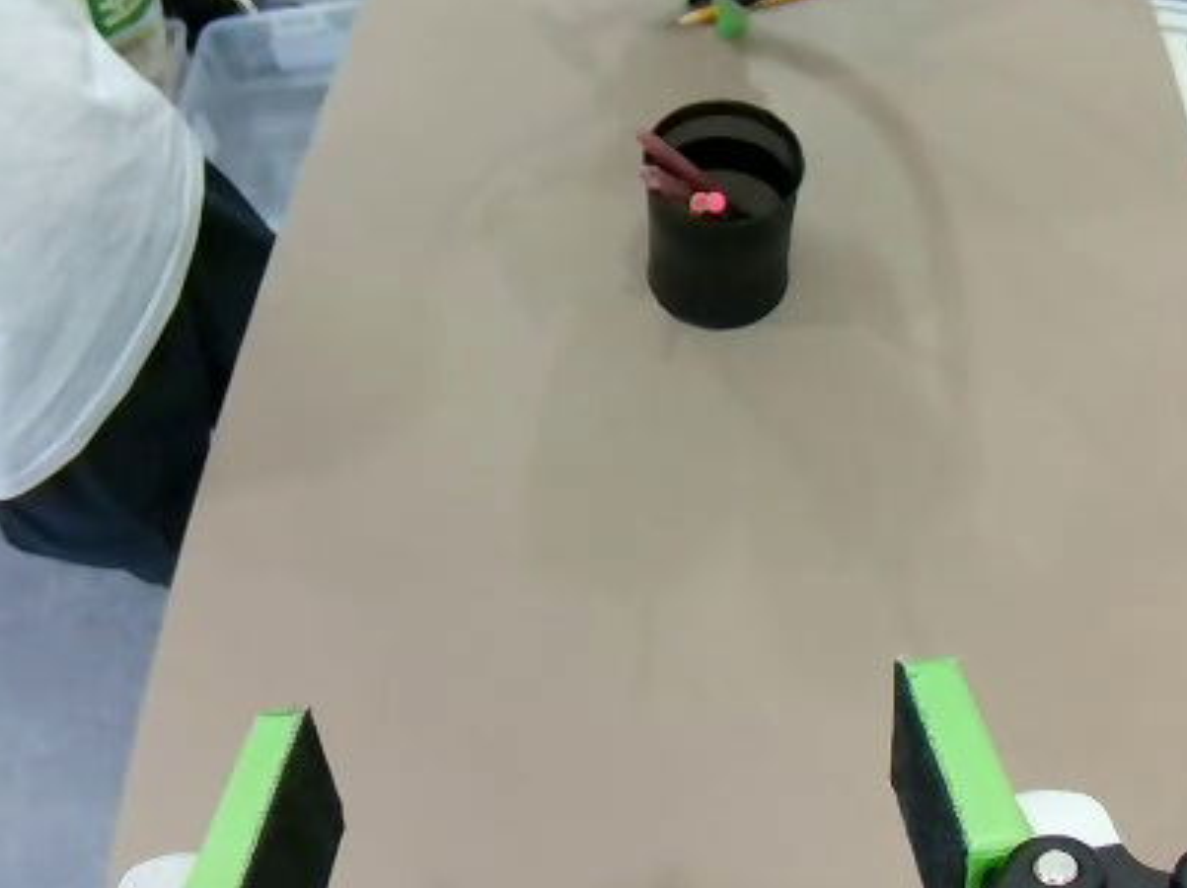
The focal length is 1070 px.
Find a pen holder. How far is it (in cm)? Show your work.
Location: (717, 267)
Endpoints: (707, 328), (735, 101)
Size in the image = √((735 − 707)² + (328 − 101)²) = 229 px
Real size ≈ 12.5 cm
Depth = focal length × real size / size in the image = 1070 × 12.5 / 229 = 58.4 cm
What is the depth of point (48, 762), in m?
1.428
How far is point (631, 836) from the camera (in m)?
0.477
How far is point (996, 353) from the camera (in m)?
0.580
